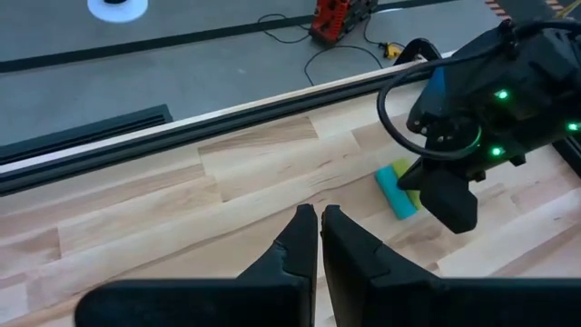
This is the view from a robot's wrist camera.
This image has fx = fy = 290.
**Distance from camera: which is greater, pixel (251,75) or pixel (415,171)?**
Pixel (251,75).

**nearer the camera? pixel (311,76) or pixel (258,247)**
Pixel (258,247).

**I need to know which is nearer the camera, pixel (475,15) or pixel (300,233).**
Pixel (300,233).

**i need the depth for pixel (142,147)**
0.39 metres.

